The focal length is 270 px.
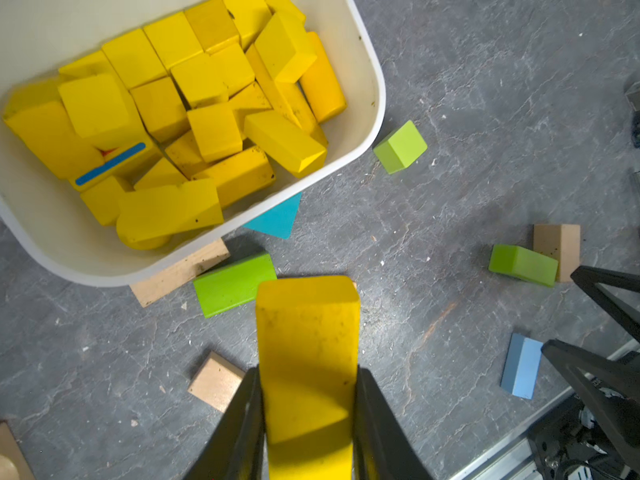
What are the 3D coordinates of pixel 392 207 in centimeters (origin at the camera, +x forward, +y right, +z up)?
(27.0, 7.1, 3.1)

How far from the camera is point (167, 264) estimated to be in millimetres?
157

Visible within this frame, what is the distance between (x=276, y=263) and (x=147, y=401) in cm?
14.7

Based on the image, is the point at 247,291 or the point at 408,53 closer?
the point at 247,291

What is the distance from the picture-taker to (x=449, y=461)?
0.300m

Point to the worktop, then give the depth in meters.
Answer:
(502, 125), 0.305 meters

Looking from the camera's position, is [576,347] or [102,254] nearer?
[102,254]

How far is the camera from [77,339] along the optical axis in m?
0.198

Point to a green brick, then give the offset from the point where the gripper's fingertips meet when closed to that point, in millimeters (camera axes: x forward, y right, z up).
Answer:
[230, 287], offset (105, -63, 15)

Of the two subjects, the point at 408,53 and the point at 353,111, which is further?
the point at 408,53

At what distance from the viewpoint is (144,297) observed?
19.9cm

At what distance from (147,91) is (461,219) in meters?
0.303

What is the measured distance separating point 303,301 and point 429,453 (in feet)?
1.027

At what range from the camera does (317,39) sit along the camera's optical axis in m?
0.217

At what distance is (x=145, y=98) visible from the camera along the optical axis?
0.180 metres

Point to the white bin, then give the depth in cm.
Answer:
(374, 105), 19.6 cm

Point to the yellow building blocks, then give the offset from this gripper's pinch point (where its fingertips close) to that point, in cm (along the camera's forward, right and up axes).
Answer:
(176, 109), offset (8.9, -9.8, 13.6)

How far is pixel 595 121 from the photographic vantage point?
348 mm

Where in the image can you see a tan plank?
(178, 273)

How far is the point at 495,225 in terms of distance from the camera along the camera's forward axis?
30.7cm

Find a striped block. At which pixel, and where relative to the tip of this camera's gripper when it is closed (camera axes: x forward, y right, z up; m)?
(110,165), offset (0.078, -0.138, 0.096)

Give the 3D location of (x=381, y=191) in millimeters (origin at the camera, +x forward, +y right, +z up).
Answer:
(265, 60, 45)

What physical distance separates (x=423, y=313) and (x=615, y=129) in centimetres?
34.9
